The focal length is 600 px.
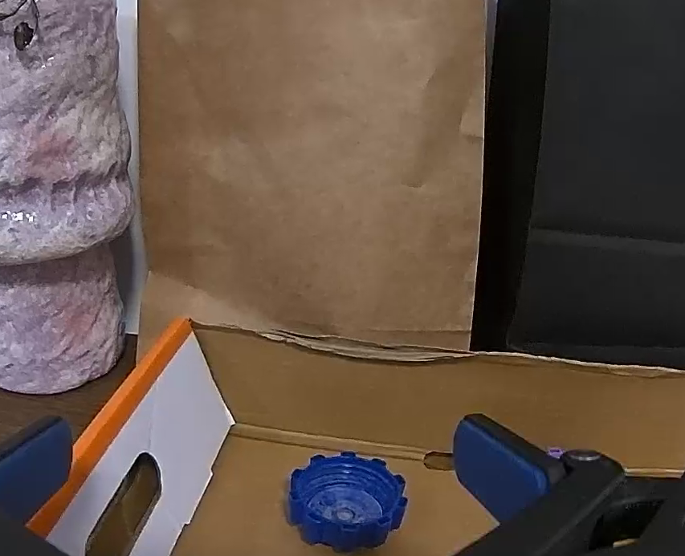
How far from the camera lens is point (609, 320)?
1.033 ft

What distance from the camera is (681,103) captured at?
27.4 cm

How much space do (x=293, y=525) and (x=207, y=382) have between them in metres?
0.090

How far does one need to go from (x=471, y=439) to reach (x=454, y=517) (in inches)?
6.72

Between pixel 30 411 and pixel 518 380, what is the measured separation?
0.921 ft

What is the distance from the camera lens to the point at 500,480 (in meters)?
0.117

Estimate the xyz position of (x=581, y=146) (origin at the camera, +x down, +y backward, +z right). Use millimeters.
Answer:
(-65, -282, 122)

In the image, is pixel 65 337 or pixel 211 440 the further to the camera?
pixel 65 337

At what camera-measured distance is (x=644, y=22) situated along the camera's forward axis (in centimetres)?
26.0

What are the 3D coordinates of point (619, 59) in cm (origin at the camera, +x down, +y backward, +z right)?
(-10.8, -26.7, 14.3)

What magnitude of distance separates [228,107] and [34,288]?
0.155 meters

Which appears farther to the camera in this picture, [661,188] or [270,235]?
[270,235]

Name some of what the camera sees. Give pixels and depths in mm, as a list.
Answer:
- dark blue ridged cap (345, 498): 260 mm
- cardboard box (428, 370): 300 mm
- brown paper bag (308, 137): 326 mm
- black paper bag (684, 137): 280 mm
- mottled pink-and-lilac vase (26, 185): 277 mm

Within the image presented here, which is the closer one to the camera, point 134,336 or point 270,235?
point 270,235

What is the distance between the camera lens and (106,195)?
0.319 meters

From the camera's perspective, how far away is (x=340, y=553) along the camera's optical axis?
0.252m

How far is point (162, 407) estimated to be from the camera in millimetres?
255

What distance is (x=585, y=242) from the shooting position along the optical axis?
299 mm
